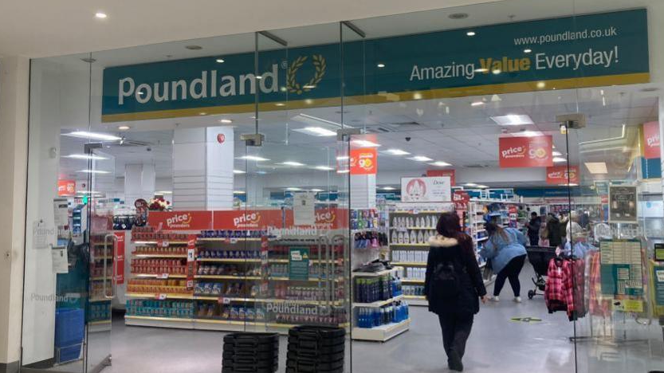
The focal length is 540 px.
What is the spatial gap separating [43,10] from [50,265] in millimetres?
2788

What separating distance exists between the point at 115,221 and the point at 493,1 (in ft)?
28.9

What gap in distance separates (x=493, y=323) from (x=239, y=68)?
17.3 feet

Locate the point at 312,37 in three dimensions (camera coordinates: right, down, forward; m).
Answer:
(-0.18, -1.40, 5.06)

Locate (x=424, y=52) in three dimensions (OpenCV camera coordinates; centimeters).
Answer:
(88, -128, 508)

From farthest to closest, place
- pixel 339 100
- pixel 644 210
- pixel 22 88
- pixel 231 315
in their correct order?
1. pixel 231 315
2. pixel 22 88
3. pixel 339 100
4. pixel 644 210

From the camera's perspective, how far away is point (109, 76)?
658cm

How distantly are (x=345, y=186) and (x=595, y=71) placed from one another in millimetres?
2298

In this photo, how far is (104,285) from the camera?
608cm

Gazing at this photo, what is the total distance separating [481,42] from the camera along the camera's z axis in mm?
4909

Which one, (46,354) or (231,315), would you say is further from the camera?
(231,315)

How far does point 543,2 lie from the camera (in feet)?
14.5

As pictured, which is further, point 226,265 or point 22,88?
point 226,265

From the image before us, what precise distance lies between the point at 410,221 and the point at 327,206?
5630 mm

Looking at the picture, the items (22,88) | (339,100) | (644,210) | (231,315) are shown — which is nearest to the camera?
(644,210)

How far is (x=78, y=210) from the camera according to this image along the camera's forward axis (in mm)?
6027

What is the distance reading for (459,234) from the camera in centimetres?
564

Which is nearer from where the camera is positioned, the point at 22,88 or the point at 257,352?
the point at 257,352

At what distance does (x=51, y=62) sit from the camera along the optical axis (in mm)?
5978

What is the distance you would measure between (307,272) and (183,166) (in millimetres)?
5454

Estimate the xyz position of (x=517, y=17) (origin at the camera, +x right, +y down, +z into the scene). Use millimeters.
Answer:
(1659, -1512, 4741)

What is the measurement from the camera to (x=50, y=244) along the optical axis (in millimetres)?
5938

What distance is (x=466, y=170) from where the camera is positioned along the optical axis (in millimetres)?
21126
